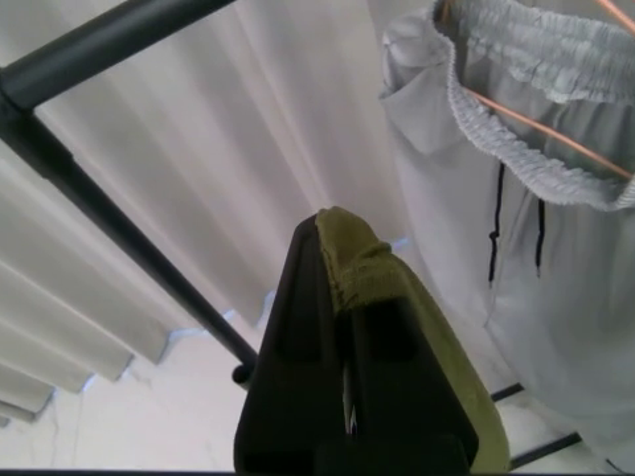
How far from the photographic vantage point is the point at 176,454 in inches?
49.03

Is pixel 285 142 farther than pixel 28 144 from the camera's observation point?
Yes

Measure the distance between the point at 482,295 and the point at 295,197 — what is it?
71.5 centimetres

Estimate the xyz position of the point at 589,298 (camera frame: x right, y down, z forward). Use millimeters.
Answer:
(251, 56, 411)

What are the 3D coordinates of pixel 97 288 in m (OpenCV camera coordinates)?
(-0.649, 0.150, 1.224)

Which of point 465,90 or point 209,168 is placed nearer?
point 465,90

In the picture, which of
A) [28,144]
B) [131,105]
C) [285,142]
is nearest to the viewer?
[28,144]

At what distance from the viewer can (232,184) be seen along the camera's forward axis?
3.673ft

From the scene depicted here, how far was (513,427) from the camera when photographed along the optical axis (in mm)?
1034

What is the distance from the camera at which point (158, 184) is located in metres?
1.029

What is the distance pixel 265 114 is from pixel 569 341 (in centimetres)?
77.0

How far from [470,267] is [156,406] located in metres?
1.194

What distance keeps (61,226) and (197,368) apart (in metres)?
0.640

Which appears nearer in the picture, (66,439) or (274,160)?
(274,160)

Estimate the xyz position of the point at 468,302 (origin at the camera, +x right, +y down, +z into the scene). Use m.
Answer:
(0.210, 0.089, 0.611)

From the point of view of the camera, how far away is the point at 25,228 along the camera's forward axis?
1014 mm

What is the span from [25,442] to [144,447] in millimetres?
517

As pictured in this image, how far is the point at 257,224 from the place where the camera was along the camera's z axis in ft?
4.093

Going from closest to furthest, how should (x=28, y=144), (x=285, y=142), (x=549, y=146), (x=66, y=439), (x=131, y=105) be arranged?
(x=28, y=144) < (x=549, y=146) < (x=131, y=105) < (x=285, y=142) < (x=66, y=439)

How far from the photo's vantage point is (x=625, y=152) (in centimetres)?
30.7

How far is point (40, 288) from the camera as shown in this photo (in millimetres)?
1088

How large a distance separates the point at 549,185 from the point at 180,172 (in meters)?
0.900

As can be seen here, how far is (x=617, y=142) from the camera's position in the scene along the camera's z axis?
0.310 m
